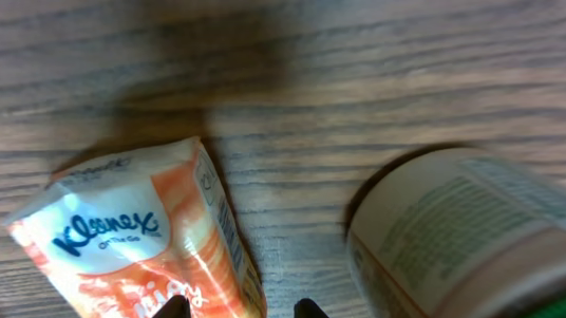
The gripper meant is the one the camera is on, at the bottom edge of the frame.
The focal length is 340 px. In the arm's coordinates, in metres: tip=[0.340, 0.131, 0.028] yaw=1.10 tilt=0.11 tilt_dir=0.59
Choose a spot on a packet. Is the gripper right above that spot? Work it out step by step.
Packet: at (126, 232)
Spot straight below the gripper: (242, 282)
Offset right in the image ≈ -0.031 m
Offset up in the image ≈ 0.021 m
Image right, in the arm's axes = (cos(yaw), sin(yaw)) = (cos(1.10), sin(1.10)) = (0.454, 0.891)
Image up, in the arm's axes = (-sin(yaw), cos(yaw)) = (-0.891, 0.454)
Move = offset right * image right + offset up * image up = -0.031 * (0.454, 0.891) + 0.021 * (-0.891, 0.454) = (-0.033, -0.018) m
Target = tip + move = (0.340, 0.131) + (-0.033, -0.018) = (0.307, 0.113) m
Distance to move = sqrt((-0.033)^2 + (-0.018)^2) = 0.038 m
Lined up (within 0.02 m)? 0.038 >= 0.02, so no
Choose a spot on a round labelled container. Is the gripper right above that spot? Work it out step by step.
Round labelled container: at (468, 234)
Spot straight below the gripper: (242, 282)
Offset right in the image ≈ 0.050 m
Offset up in the image ≈ 0.030 m
Image right, in the arm's axes = (cos(yaw), sin(yaw)) = (cos(1.10), sin(1.10)) = (0.454, 0.891)
Image up, in the arm's axes = (-sin(yaw), cos(yaw)) = (-0.891, 0.454)
Move = offset right * image right + offset up * image up = 0.050 * (0.454, 0.891) + 0.030 * (-0.891, 0.454) = (-0.004, 0.058) m
Target = tip + move = (0.340, 0.131) + (-0.004, 0.058) = (0.336, 0.189) m
Distance to move = sqrt((-0.004)^2 + 0.058^2) = 0.058 m
Lined up (within 0.02 m)? 0.058 >= 0.02, so no
